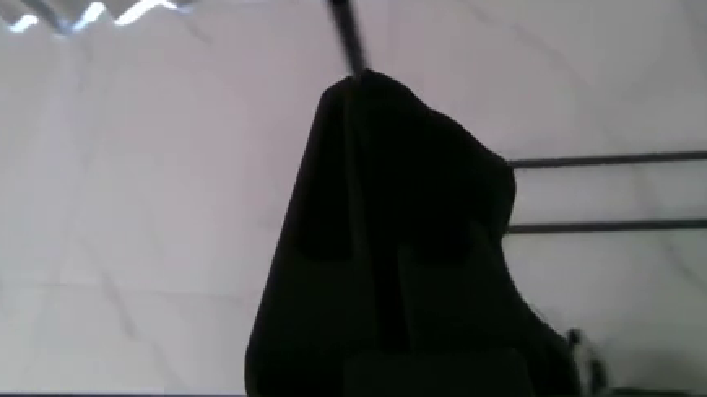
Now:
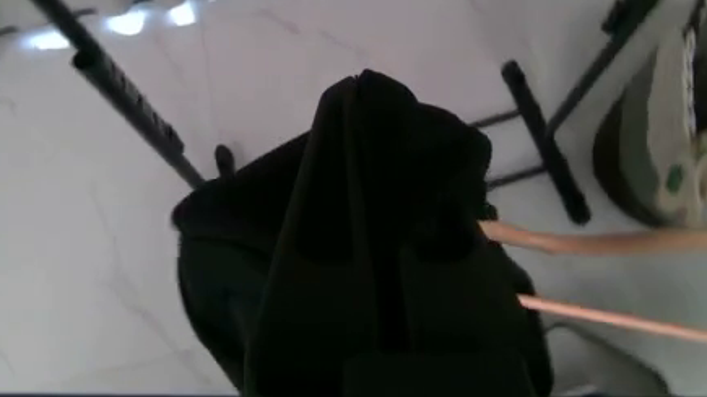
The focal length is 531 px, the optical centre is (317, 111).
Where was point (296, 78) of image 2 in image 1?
[479, 68]
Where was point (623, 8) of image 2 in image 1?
out of view
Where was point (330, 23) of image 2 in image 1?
[526, 19]
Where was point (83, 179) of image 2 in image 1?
[257, 122]
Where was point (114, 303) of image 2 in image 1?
[265, 241]
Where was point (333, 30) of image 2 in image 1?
[528, 26]
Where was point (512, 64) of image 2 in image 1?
out of view
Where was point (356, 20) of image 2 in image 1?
[555, 20]
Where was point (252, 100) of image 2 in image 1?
[430, 81]
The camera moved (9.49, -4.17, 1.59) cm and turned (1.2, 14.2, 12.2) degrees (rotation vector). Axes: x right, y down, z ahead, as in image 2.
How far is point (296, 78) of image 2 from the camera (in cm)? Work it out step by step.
Same point in image 1: (479, 68)
Lens distortion: small
With the camera's turn undone = (479, 68) rotated by (-1.2, -14.2, -12.2) degrees = (333, 62)
Disparity in x = 333 - 296 = 37 px
Pixels from centre = 333 - 317 = 16 px
Depth = (focal length × move right - pixels from centre × move ahead) / disparity = (531 × 9.49 - 16 × 1.59) / 37 = (5039.19 - 25.44) / 37 = 5013.75 / 37 = 135.5 cm
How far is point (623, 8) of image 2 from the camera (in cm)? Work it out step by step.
Same point in image 1: out of view, so can't triangulate
Depth by eye ≈ 76.7 cm
